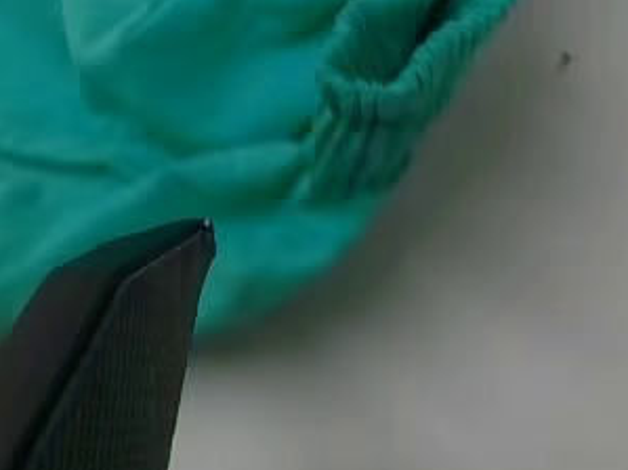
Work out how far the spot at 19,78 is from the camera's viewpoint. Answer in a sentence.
From where the picture was taken, the spot at 19,78 is about 193 mm away.
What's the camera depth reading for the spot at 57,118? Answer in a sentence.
The camera sees the spot at 57,118 at a depth of 178 mm.
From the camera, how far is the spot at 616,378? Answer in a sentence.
The scene depth at the spot at 616,378 is 141 mm.
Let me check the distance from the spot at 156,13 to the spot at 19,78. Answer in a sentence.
The direct distance between the spot at 156,13 and the spot at 19,78 works out to 42 mm.
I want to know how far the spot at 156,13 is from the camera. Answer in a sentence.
The spot at 156,13 sits 170 mm from the camera.
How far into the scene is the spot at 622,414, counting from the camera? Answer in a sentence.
The image puts the spot at 622,414 at a depth of 137 mm.
